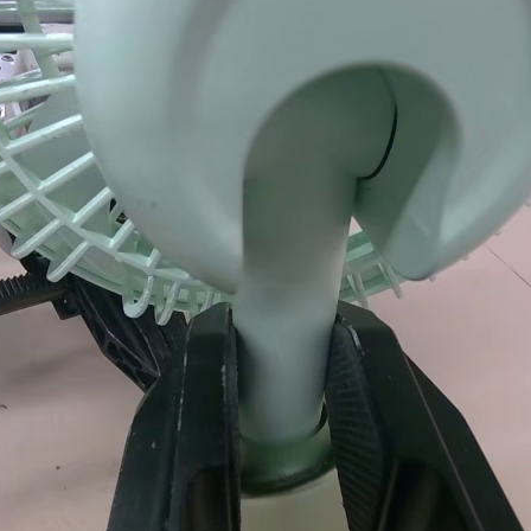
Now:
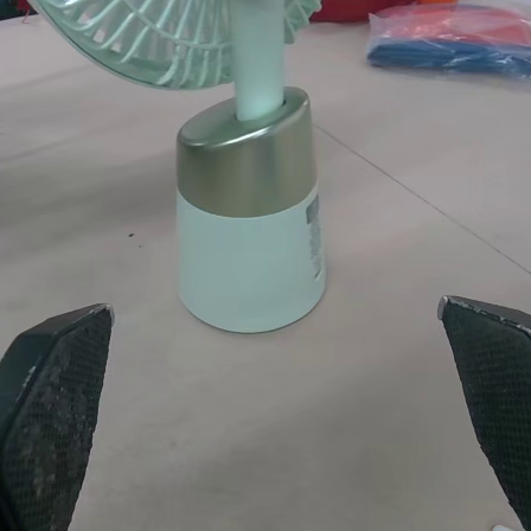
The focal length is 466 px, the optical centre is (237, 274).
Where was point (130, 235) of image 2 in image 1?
hidden
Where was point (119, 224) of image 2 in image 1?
hidden
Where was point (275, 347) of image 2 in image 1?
out of view
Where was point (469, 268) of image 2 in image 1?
out of view
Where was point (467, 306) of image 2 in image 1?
on the gripper
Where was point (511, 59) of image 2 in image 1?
out of view
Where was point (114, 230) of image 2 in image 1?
hidden
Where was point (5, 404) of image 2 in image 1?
on the gripper
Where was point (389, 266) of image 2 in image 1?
out of view
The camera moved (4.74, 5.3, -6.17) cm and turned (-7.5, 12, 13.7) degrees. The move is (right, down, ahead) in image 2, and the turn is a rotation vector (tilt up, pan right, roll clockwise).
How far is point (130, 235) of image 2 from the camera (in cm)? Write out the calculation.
Match in image 1: hidden, so can't triangulate
Depth: about 29.3 cm
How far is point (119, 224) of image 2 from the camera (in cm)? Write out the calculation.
Match in image 1: hidden, so can't triangulate
Depth: about 30.0 cm
